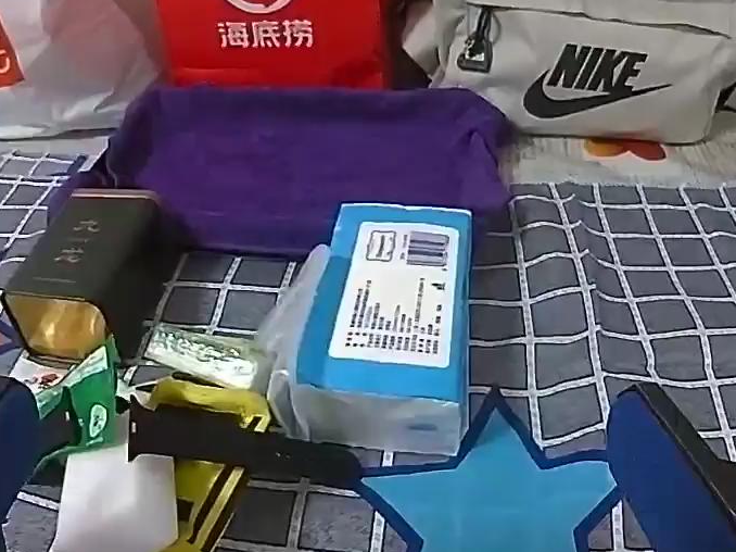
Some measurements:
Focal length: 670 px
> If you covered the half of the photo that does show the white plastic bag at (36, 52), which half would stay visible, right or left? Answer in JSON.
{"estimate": "right"}
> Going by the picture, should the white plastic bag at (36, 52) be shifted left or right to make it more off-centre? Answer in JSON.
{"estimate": "left"}
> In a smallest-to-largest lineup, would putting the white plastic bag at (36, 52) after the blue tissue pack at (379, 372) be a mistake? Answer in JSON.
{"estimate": "no"}
